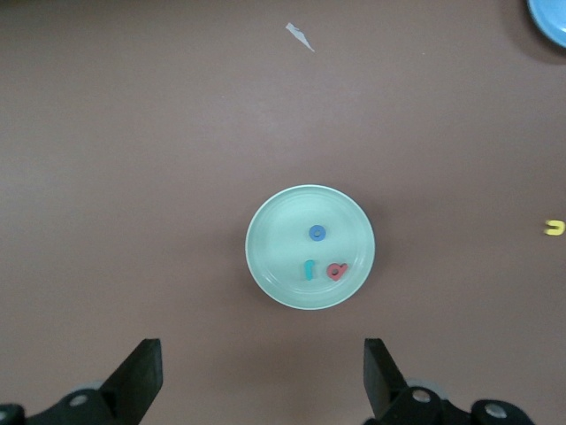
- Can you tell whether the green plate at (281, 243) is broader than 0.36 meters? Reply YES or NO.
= NO
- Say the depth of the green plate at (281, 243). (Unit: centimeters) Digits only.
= 54.5
